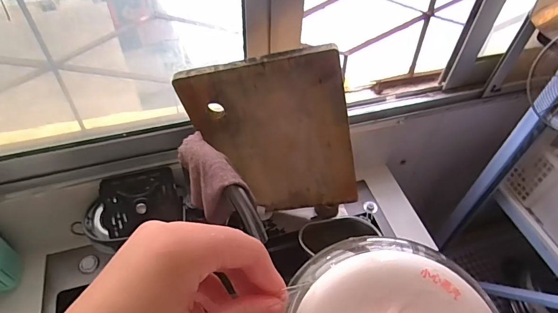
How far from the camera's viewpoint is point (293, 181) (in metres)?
0.724

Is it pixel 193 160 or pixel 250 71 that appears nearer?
pixel 193 160

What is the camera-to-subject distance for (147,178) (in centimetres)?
65.9

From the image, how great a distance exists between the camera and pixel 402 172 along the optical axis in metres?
0.966

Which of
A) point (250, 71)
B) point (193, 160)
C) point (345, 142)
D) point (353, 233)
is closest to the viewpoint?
point (193, 160)

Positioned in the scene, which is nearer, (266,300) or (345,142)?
(266,300)

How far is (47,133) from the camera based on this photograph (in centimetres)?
77.2

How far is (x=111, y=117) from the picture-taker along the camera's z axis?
830 millimetres

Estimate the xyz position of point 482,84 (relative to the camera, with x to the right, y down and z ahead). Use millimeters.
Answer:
(452, -160, 836)

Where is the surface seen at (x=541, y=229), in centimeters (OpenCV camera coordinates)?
(57.1, 16.0, 81.9)

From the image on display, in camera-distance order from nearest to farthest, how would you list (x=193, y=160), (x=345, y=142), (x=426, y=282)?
(x=426, y=282)
(x=193, y=160)
(x=345, y=142)

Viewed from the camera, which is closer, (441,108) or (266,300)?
(266,300)

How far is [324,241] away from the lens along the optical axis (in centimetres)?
76.0

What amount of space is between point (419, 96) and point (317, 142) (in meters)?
0.334

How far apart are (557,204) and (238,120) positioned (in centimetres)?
68.5

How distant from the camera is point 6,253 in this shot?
65.9 cm

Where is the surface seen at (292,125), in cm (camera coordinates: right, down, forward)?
(2.3, -5.1, 61.3)

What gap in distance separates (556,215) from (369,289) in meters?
0.807

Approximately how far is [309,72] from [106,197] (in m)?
0.404

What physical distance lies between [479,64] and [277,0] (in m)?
0.534

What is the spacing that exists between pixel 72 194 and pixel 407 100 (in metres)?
0.703

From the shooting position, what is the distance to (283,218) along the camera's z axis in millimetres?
806

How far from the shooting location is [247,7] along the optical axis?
1.725 feet
